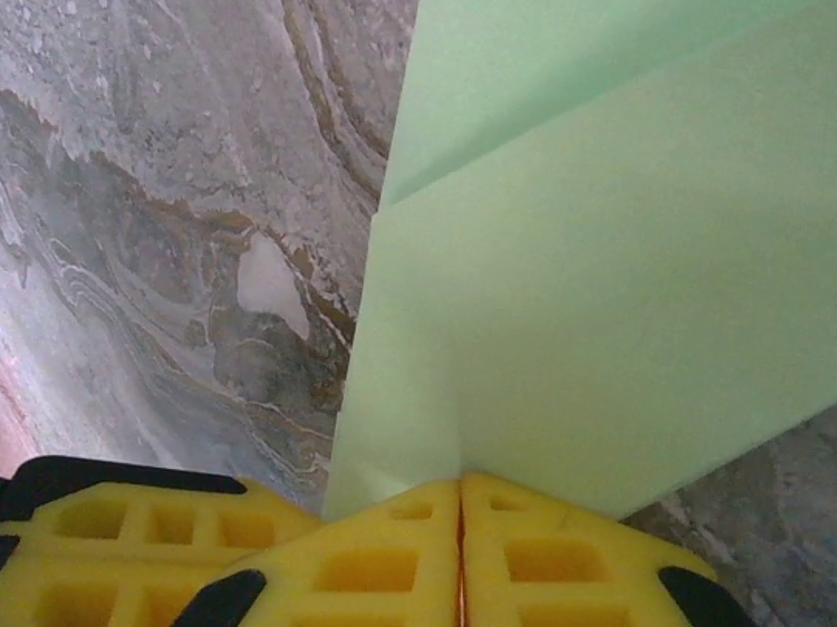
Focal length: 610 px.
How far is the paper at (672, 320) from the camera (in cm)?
6.8
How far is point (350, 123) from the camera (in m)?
0.092
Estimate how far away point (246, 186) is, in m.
0.111
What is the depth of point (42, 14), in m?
0.143
